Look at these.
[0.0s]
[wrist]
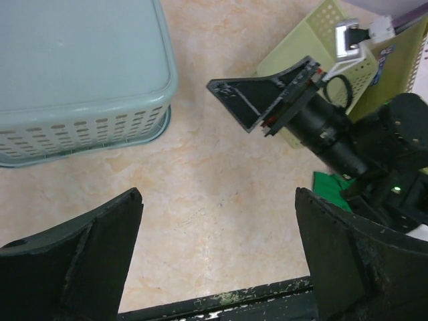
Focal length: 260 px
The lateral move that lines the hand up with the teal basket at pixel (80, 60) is 5.7 inches to the left.
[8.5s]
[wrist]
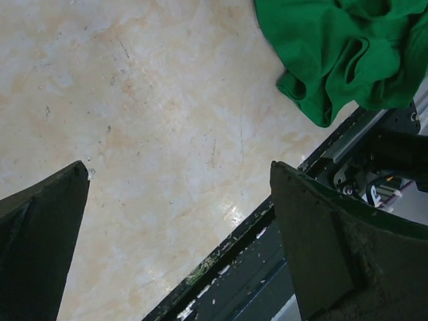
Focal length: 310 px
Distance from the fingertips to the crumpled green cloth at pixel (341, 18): 12.6 inches.
